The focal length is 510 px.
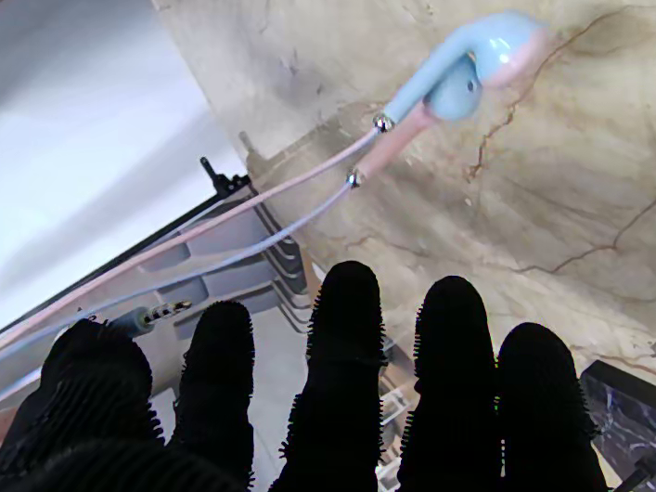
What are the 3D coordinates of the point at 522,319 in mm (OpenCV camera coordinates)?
(114, 44, 301)

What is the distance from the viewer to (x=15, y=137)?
1.354 m

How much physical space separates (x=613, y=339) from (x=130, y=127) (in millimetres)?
1469

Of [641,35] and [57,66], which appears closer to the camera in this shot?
[641,35]

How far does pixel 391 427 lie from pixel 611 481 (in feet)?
1.081

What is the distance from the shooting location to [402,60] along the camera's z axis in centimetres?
24.7

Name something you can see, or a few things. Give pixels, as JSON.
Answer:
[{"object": "dangling earbuds", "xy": [473, 71]}]

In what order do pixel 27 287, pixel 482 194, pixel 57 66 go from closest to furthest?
1. pixel 482 194
2. pixel 57 66
3. pixel 27 287

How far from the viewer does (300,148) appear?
1.641ft

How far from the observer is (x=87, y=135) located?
4.677 feet

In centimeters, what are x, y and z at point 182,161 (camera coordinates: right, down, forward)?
(-45.6, -26.3, 157.6)

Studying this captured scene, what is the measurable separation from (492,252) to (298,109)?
22.3cm

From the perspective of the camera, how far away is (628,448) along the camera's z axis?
0.245m

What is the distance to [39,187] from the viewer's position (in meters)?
1.450

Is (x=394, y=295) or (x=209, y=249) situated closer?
(x=394, y=295)

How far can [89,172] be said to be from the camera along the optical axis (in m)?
1.483

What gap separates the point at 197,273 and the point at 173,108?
0.720m

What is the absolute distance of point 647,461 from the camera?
0.237 meters
